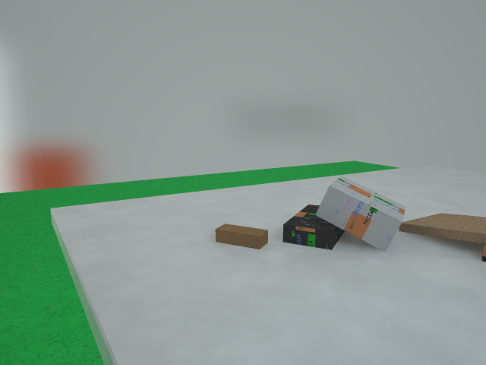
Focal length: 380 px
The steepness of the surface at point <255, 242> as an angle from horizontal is 90°.
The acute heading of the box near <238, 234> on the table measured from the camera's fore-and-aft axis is 65°.
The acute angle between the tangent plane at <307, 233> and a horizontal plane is 90°.
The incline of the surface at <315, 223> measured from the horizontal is 0°.
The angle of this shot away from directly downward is 79°.
